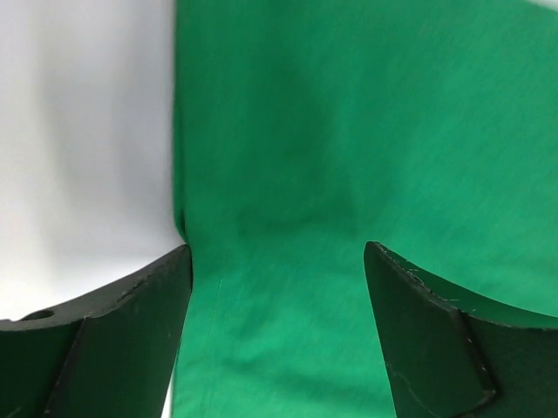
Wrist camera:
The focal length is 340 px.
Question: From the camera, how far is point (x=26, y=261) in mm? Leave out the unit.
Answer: 138

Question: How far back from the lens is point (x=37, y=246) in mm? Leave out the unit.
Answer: 136

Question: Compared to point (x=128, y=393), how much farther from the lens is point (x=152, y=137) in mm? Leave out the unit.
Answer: 44

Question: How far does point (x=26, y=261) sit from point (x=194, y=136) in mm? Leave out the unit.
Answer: 86

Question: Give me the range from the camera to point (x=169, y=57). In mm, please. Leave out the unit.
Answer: 122

